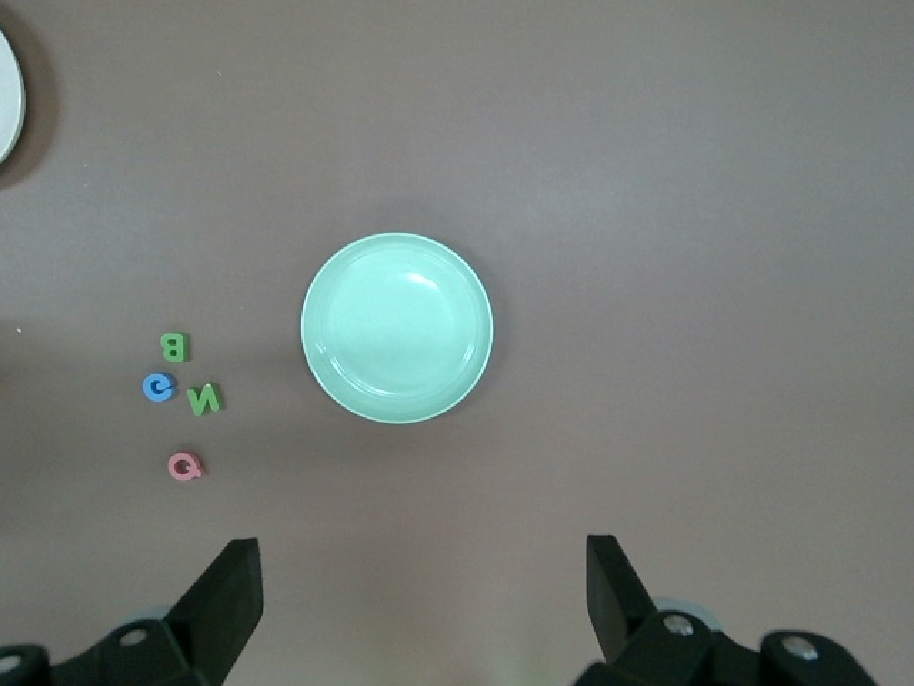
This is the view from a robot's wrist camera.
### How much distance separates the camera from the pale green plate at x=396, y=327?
approx. 23.3 inches

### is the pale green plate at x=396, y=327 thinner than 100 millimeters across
no

